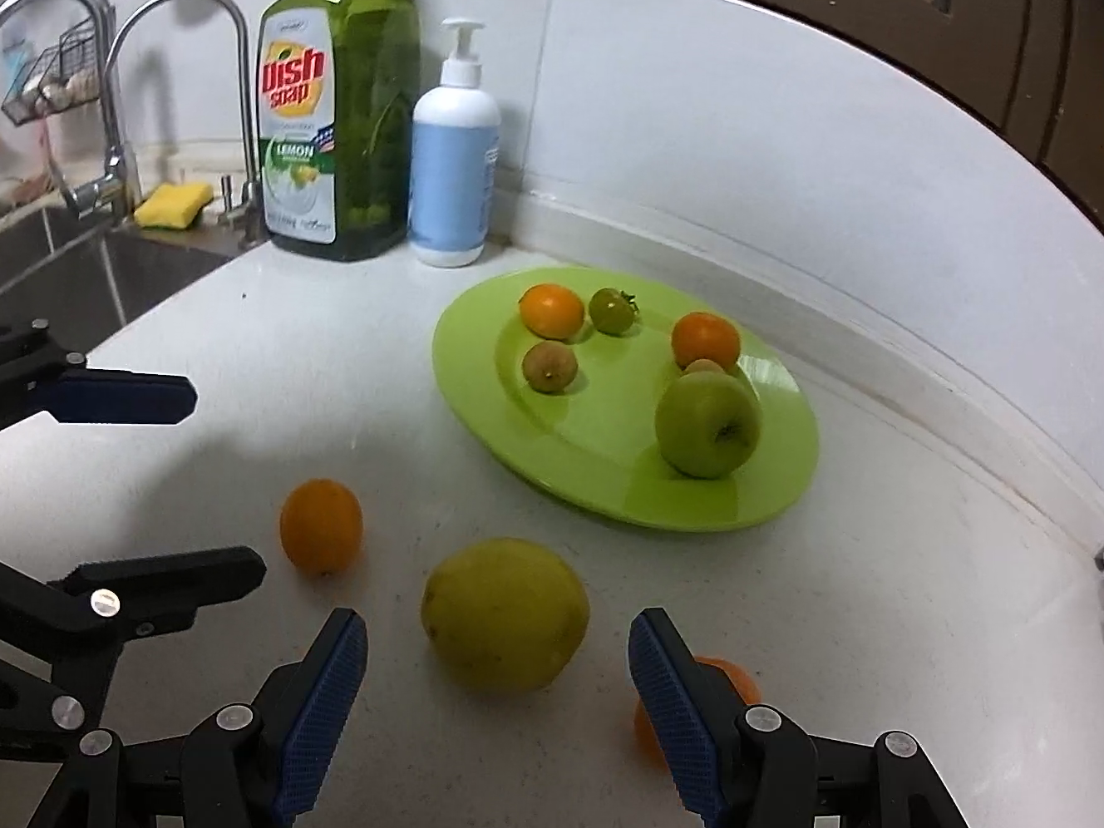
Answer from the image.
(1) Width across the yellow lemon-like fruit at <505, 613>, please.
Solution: approx. 1.9 inches
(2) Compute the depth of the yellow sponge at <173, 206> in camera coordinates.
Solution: approx. 16.6 inches
